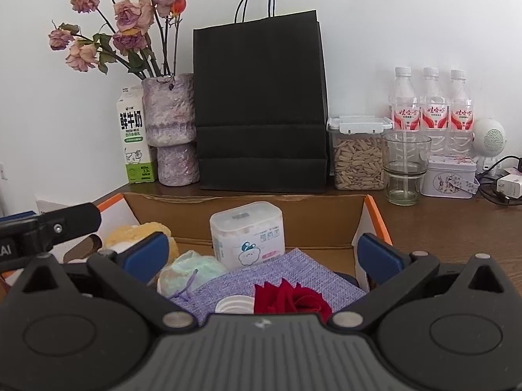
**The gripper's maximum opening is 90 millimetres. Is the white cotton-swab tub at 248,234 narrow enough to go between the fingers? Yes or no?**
yes

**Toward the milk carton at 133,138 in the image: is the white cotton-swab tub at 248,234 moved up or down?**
up

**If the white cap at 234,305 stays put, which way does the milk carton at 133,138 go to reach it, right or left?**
right

